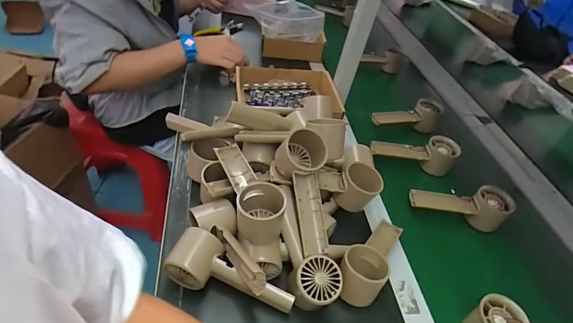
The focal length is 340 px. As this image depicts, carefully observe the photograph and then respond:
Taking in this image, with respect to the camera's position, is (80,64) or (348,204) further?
(80,64)

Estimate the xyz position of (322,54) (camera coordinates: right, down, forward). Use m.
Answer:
(0.093, -0.278, 0.889)

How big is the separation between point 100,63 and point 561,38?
1.619 meters

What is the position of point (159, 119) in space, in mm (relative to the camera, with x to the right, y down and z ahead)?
(-357, -120, 963)

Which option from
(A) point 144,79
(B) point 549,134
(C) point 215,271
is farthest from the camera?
(B) point 549,134

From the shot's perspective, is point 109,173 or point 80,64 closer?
point 80,64

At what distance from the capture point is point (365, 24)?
656 millimetres

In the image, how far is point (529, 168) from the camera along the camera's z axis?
2.454 ft

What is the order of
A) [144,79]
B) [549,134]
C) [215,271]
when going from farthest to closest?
[549,134], [144,79], [215,271]

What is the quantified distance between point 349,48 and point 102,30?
513 mm

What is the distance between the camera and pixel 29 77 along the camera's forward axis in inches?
63.58

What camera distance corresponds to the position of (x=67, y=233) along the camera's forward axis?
251 millimetres

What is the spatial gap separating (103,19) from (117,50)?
0.203 feet

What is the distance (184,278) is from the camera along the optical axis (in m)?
0.409

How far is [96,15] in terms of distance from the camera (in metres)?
0.661

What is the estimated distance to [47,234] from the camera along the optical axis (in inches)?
9.02

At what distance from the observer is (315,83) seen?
2.444ft

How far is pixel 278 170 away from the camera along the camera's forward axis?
1.547 feet

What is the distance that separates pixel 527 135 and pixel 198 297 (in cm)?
98.1

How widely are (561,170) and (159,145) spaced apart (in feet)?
3.945

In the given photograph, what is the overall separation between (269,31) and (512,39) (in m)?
1.086

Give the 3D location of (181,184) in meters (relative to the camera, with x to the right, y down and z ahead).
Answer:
(-0.165, 0.036, 0.534)

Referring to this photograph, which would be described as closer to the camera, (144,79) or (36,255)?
(36,255)
